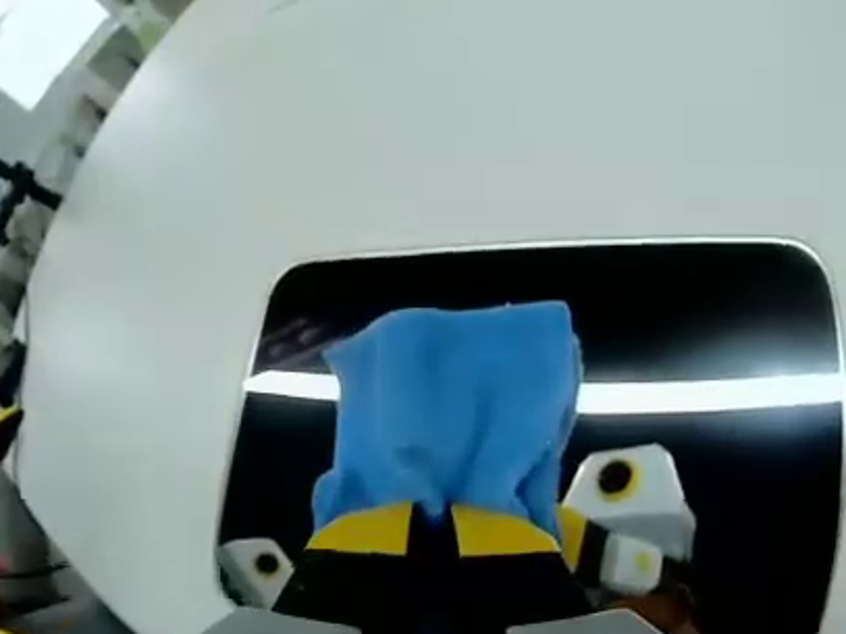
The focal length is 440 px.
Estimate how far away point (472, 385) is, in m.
0.114
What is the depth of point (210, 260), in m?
0.251
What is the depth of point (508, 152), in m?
0.181
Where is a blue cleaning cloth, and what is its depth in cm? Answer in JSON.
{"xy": [458, 402], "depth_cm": 11.2}
